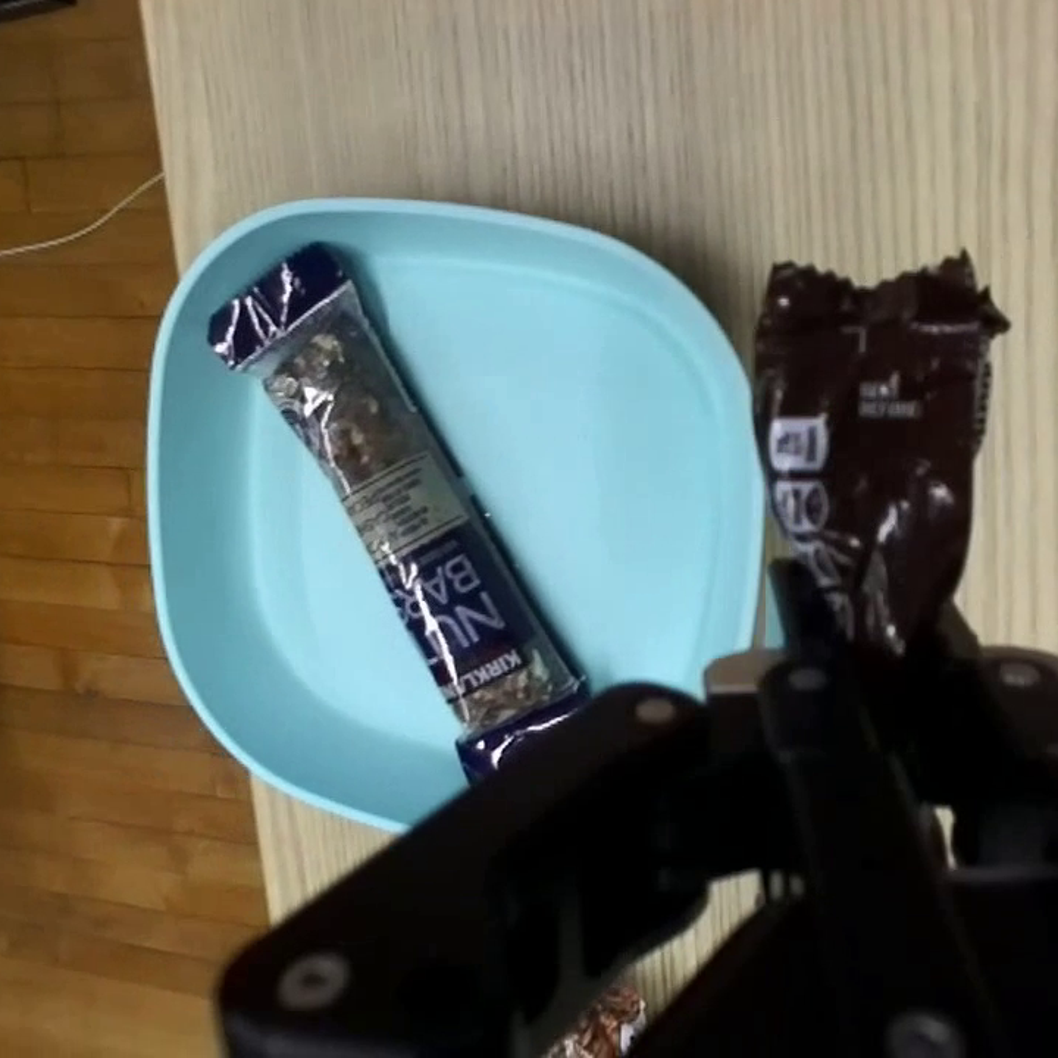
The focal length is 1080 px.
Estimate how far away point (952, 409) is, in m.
0.133
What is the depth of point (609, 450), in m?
0.314
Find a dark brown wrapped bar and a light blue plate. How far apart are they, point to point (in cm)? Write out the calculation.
Dark brown wrapped bar: pixel (876, 428), depth ≈ 13.5 cm
Light blue plate: pixel (575, 428), depth ≈ 31.5 cm
Difference in the image plane ≈ 5.4 cm
Depth difference = 31.5 - 13.5 = 18.0 cm
Straight-line distance = √(difference in the image plane² + depth difference²) = √(5.4² + 18.0²) = 18.8 cm
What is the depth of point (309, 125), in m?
0.327
